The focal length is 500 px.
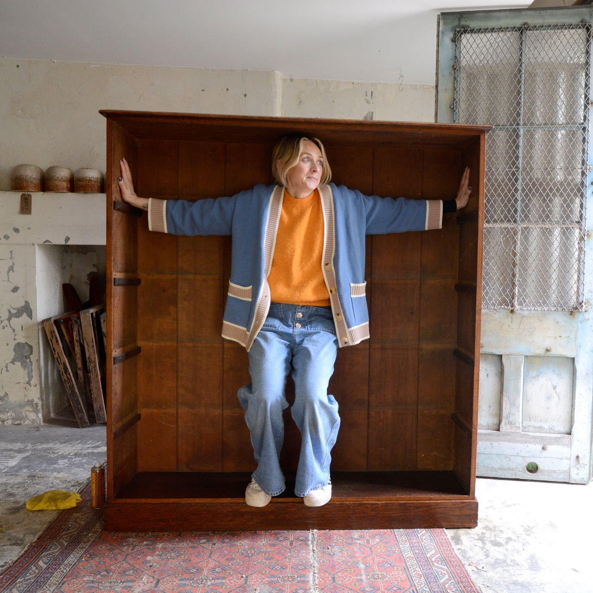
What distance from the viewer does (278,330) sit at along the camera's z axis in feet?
7.27

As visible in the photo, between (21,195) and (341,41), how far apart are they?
2545 mm

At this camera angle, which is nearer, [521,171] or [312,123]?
[312,123]

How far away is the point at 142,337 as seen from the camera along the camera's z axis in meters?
2.45

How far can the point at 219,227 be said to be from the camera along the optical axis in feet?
7.47

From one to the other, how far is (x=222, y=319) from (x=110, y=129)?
98 cm

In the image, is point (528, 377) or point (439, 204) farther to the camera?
point (528, 377)

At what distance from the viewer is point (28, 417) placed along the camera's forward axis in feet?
12.4

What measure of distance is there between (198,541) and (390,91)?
3765mm

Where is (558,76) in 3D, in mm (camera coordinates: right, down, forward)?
(1379, -1158, 2639)

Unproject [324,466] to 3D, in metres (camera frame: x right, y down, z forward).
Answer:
(0.12, 0.72, 2.14)

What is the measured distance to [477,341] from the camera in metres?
2.19

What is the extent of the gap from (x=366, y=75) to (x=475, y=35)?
157 cm

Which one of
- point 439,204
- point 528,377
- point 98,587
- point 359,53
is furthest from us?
point 359,53

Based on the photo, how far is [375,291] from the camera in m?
2.48

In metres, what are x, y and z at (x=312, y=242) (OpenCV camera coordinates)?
(0.07, -0.24, 2.24)

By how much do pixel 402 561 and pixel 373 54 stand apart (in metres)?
3.36

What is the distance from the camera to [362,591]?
1.76m

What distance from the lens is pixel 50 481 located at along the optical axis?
2662 millimetres

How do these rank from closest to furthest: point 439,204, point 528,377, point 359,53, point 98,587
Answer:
point 98,587 → point 439,204 → point 528,377 → point 359,53

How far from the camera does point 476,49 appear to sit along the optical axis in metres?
2.71

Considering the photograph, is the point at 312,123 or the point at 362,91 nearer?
the point at 312,123

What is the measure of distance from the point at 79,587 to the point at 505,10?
3268 millimetres
